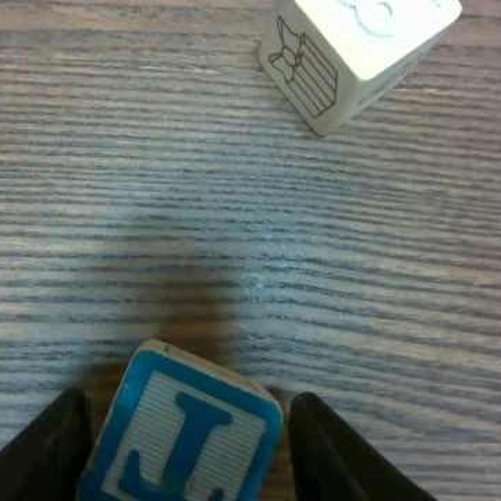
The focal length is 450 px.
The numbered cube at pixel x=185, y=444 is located 1.4 cm from the end effector's fingertips.
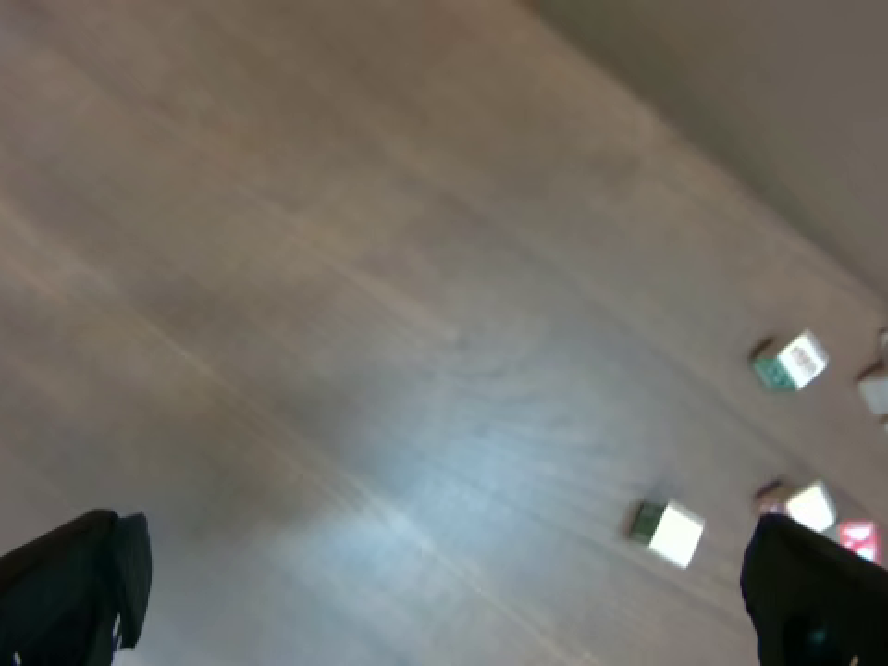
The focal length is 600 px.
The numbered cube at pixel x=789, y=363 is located 43.7 cm from the end effector's fingertips.
